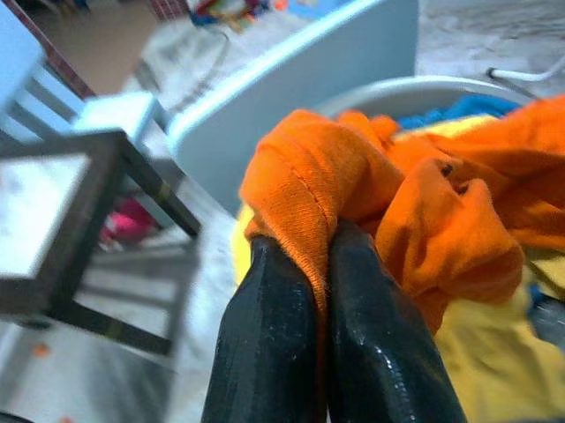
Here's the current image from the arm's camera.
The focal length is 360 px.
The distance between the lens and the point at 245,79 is 41.2 centimetres.
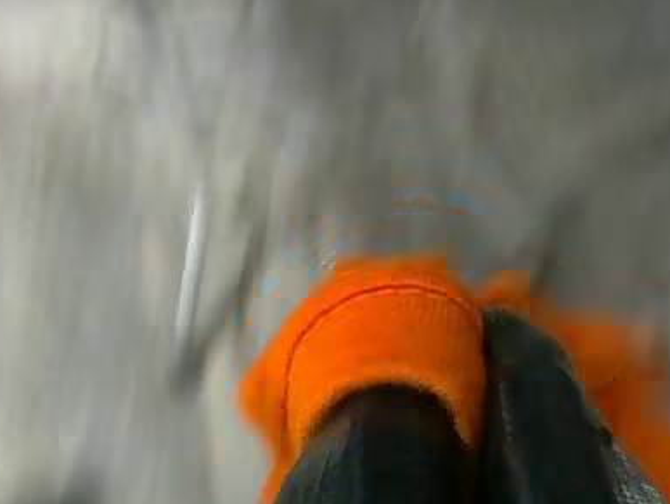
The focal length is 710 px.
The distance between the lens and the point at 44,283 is 97.4 centimetres.
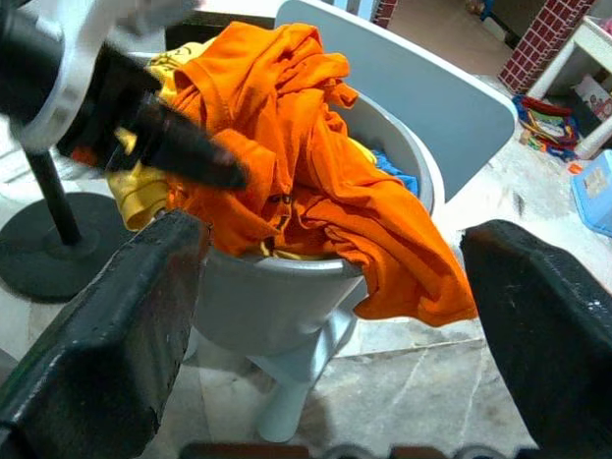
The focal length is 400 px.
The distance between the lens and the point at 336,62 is 44.1 centimetres.
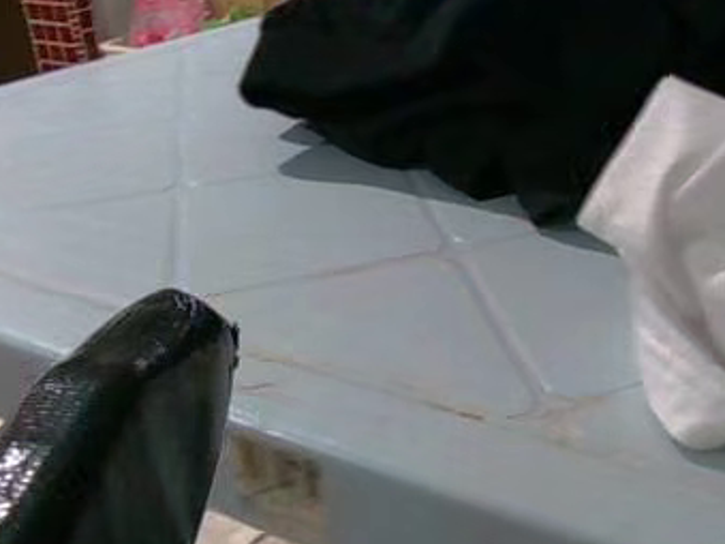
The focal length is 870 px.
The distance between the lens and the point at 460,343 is 28.4 centimetres.
